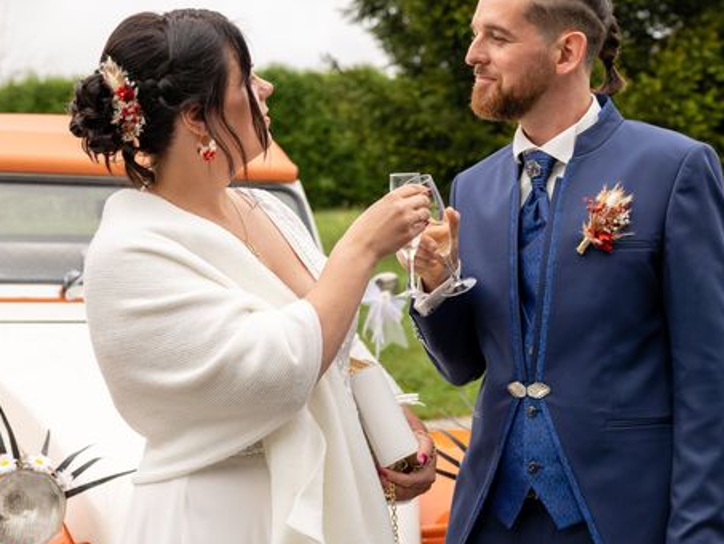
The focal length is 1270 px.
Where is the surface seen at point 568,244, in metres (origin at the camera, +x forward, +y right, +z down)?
(2.46, 0.40, -0.05)

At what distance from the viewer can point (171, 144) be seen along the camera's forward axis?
2.32m

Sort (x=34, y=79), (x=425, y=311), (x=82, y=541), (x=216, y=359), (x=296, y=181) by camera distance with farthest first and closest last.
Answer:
(x=34, y=79) > (x=296, y=181) > (x=82, y=541) > (x=425, y=311) > (x=216, y=359)

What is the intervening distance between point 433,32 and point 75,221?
953 cm

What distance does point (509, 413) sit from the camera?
2515 mm

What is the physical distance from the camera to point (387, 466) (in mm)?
2464

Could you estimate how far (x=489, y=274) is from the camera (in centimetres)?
258

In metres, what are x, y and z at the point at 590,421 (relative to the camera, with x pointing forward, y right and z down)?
(2.41, 0.43, 0.28)

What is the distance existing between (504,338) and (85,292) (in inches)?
32.8

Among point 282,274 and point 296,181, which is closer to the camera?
point 282,274

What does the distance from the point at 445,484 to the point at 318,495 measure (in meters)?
1.35

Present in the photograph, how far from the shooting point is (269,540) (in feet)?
7.51

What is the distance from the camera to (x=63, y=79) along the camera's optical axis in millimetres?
22485

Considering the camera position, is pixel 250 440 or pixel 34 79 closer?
pixel 250 440

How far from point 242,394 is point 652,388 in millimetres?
788

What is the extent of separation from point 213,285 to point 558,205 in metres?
0.74

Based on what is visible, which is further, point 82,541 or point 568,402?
point 82,541

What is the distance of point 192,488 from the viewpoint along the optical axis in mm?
2265

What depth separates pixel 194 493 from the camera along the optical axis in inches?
89.2

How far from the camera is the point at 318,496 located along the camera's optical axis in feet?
7.33

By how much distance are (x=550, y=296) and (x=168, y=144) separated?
78 centimetres

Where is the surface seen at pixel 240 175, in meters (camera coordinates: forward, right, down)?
(4.70, -0.45, -0.36)

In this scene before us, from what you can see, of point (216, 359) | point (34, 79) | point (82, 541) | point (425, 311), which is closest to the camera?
point (216, 359)
